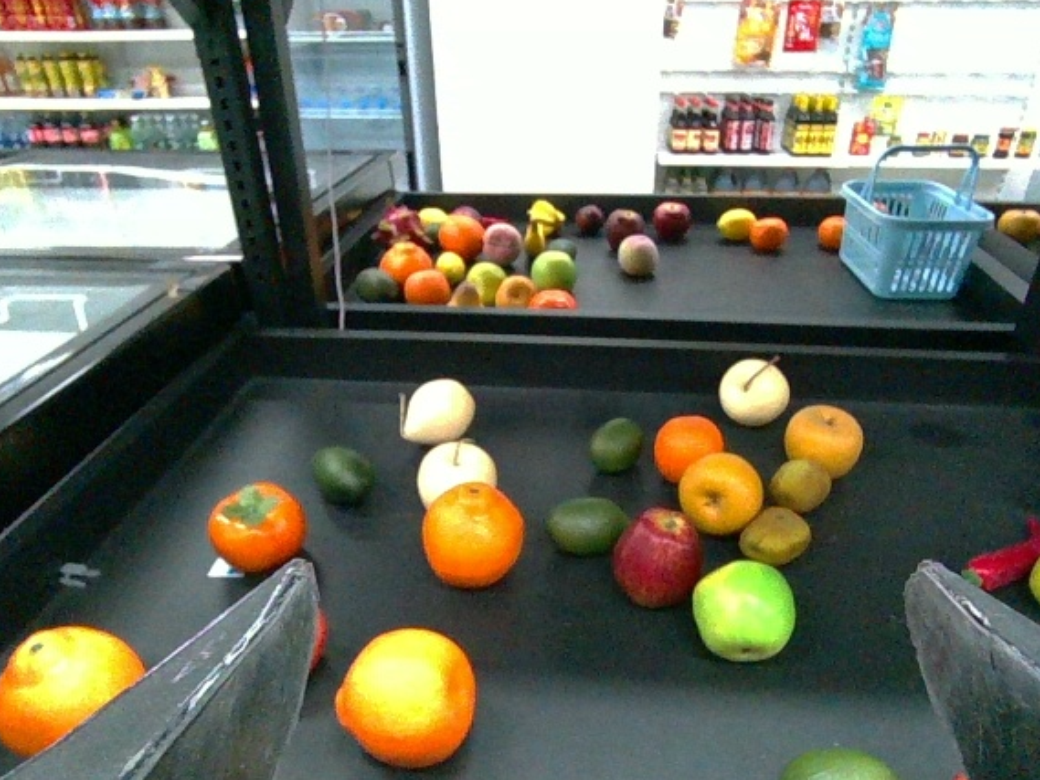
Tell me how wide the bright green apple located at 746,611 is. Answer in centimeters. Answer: 8.4
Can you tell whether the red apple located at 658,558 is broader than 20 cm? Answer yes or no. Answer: no
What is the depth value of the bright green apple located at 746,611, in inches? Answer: 23.1
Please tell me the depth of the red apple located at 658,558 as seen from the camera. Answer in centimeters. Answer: 64.4
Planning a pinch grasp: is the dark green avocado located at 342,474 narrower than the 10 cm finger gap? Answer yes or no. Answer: yes
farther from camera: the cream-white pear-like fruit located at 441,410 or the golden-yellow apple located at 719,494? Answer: cream-white pear-like fruit
